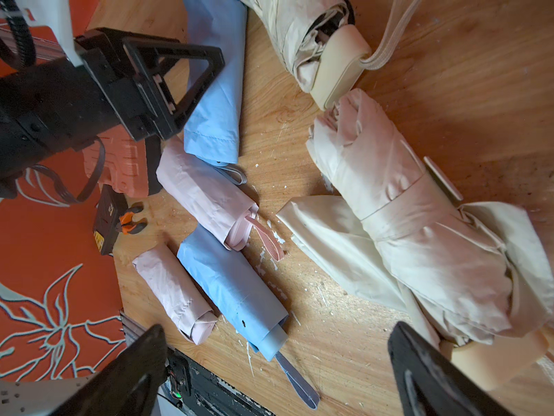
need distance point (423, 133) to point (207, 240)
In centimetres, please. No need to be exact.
about 25 centimetres
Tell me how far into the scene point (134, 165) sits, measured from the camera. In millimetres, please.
about 389 millimetres
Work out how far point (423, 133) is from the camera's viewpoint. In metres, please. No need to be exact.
about 0.17 metres
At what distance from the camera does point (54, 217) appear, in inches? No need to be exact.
about 26 inches
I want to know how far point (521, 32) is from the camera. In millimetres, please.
about 130 millimetres
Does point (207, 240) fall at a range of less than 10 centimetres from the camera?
no
